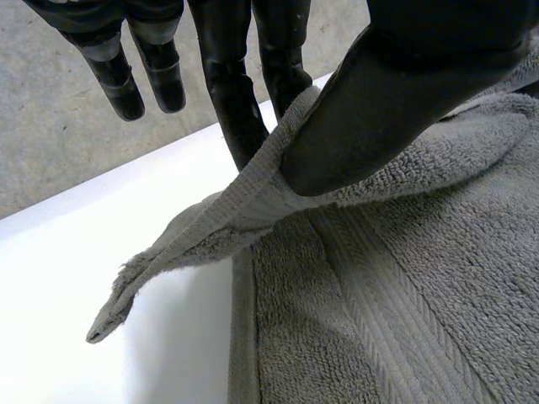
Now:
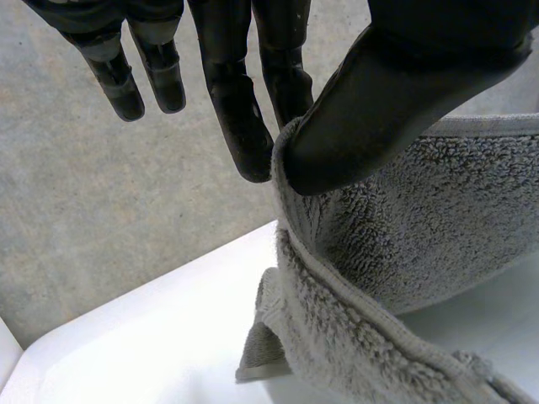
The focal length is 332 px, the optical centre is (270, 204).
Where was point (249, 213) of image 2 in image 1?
[153, 128]
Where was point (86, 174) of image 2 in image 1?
out of view
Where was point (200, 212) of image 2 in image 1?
[90, 125]
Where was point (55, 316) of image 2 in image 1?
out of view
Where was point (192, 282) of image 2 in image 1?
[77, 202]
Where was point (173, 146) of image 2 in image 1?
[42, 36]
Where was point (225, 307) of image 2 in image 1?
[102, 223]
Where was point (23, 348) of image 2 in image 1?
out of view
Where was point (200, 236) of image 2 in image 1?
[93, 153]
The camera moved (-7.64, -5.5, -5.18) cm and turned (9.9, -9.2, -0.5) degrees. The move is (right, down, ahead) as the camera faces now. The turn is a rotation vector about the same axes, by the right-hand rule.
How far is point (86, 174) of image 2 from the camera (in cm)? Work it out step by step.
Match in image 1: out of view, so can't triangulate
Depth ≈ 61.7 cm
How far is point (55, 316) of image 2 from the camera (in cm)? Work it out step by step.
Match in image 1: out of view, so can't triangulate
Depth ≈ 62.3 cm
